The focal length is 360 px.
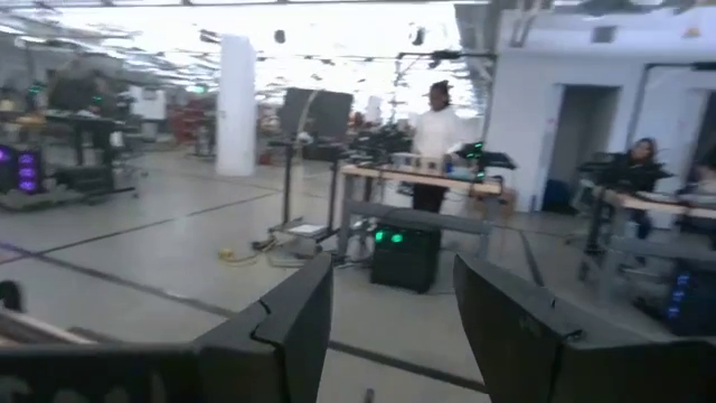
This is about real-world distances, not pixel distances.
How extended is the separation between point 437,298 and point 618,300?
1496 millimetres

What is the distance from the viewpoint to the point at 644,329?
7.905 ft

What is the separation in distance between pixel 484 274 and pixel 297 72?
576.8 centimetres

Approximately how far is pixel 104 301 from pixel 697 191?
4.02 metres

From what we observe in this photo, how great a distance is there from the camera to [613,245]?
2.65 meters

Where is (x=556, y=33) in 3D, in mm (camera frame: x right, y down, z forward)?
(2788, -2397, 5081)

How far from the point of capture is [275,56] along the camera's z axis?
5.37 meters

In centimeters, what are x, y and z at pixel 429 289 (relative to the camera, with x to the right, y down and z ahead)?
(53.1, 65.6, 276.0)

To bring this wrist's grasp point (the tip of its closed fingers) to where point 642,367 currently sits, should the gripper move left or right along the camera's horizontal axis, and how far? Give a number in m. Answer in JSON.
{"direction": "right", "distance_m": 0.024}

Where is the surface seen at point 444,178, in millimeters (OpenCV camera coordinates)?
(647, -184, 2748)

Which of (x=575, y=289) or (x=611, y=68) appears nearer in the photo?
(x=575, y=289)

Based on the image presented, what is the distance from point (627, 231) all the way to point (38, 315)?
3.84 meters

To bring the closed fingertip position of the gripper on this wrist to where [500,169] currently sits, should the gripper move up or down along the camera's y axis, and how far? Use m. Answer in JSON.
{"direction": "up", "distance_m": 0.316}

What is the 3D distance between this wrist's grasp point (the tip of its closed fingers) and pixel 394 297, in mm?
2569

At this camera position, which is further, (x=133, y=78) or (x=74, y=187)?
(x=133, y=78)

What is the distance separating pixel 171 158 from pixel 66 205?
2120mm

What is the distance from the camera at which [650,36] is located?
4.75 meters

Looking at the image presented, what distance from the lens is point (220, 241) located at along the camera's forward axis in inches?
129.24

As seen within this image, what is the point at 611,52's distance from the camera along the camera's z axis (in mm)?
5007

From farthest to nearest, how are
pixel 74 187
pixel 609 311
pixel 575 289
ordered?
pixel 74 187
pixel 575 289
pixel 609 311

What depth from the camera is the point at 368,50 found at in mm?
5235

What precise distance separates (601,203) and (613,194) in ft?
1.17

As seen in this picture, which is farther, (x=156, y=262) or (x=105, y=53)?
(x=105, y=53)

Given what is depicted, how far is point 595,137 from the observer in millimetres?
5398

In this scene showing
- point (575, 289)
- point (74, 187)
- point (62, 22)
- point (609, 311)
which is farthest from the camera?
point (62, 22)

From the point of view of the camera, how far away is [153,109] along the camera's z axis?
538.9 centimetres

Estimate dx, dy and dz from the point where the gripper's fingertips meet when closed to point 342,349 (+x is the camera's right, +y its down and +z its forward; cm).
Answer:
(-9.6, 76.1, 181.6)
